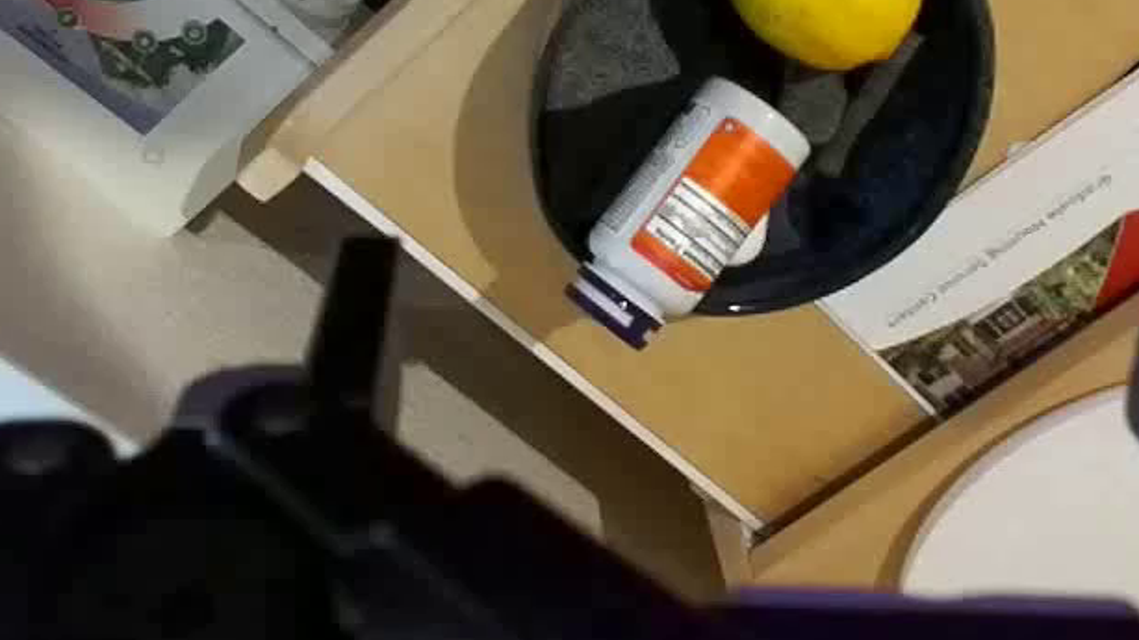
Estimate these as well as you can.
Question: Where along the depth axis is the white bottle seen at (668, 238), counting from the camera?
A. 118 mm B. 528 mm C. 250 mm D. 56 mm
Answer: B.

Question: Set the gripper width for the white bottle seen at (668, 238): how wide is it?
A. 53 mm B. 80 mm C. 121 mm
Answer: A.

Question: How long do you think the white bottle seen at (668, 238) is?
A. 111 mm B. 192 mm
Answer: A.

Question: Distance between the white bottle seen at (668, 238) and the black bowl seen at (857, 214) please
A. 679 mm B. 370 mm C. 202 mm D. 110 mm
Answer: D.

